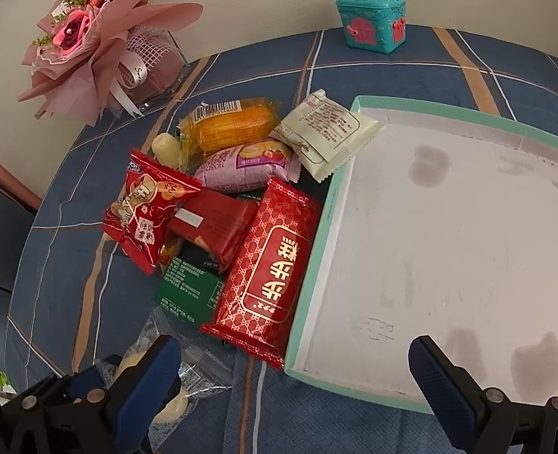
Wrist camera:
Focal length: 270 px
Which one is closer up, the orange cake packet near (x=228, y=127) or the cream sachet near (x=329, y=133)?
cream sachet
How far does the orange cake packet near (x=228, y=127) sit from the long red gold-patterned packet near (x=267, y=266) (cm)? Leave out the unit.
13.9
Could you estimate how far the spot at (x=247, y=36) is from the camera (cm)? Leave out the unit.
42.5
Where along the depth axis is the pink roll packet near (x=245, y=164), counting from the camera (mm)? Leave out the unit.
214
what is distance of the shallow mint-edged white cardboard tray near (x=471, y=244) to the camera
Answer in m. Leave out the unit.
0.159
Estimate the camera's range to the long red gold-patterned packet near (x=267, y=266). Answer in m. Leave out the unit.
0.174
